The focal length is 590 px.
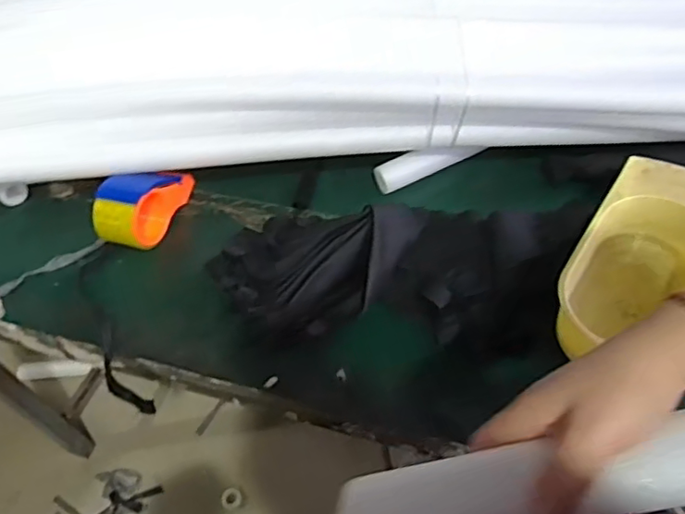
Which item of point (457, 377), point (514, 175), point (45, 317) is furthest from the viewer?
point (514, 175)

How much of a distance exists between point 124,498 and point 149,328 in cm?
78.5

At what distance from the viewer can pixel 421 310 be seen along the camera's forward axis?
2.411 feet

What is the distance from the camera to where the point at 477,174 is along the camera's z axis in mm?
938

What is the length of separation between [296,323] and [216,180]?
32.9cm

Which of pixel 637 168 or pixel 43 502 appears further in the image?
pixel 43 502

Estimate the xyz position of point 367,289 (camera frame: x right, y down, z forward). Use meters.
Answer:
(0.031, 0.041, 0.745)

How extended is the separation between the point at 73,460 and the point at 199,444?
1.120 ft

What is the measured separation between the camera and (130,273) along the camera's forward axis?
0.86m

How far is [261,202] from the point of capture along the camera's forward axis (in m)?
0.92

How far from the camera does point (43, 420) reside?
4.316ft

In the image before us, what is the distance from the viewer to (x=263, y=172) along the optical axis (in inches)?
37.25

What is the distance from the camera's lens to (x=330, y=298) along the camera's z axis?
74.2 cm

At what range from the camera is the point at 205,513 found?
4.427 feet

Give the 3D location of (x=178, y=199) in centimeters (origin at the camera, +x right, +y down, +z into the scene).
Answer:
(-25.2, -8.9, 90.8)

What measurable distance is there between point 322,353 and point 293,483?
32.48 inches

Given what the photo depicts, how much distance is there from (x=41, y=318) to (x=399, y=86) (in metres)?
0.58

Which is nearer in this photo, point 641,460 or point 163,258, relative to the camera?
point 641,460

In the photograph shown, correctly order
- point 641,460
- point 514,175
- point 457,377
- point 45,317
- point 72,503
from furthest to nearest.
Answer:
point 72,503 > point 514,175 > point 45,317 > point 457,377 > point 641,460

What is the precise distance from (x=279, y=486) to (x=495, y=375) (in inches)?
35.19

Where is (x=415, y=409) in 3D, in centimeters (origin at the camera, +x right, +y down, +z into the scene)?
(8.7, 18.2, 70.7)

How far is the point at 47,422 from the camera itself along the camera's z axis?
1.31 meters
